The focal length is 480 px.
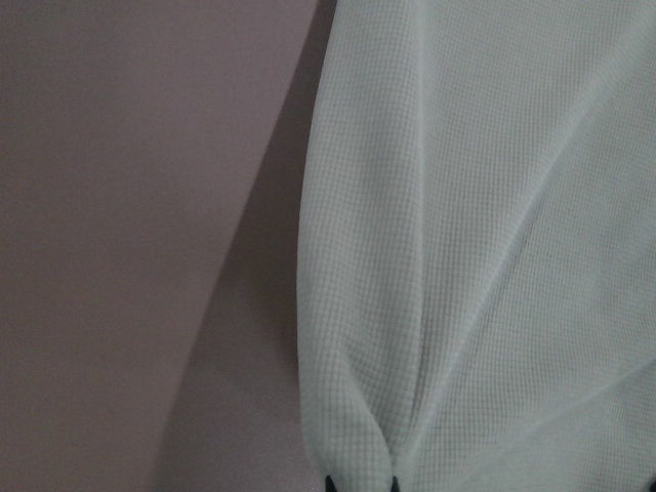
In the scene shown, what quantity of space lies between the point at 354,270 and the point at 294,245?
0.136ft

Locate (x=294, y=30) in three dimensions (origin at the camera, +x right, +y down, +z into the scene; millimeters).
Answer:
(-15, -98, 213)

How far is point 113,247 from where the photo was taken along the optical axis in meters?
0.197

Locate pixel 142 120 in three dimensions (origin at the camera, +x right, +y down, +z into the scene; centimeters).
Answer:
(-7.8, -5.4, 20.0)

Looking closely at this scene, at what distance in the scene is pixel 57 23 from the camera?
0.637 feet

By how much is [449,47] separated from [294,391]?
0.570 feet

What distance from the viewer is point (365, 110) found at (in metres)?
0.196

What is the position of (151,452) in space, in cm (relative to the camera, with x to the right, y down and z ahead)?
(-7.4, 8.5, 19.8)

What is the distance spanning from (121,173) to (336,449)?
0.455ft

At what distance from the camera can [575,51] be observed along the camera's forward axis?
0.238 metres

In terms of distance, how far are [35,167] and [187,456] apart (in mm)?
134

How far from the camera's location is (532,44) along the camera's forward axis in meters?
0.234

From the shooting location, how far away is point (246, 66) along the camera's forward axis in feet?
0.686

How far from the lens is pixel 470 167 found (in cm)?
21.9

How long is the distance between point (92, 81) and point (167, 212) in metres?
0.062

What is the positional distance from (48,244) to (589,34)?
0.271m

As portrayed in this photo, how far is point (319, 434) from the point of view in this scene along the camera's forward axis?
149mm

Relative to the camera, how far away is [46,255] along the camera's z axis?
192mm
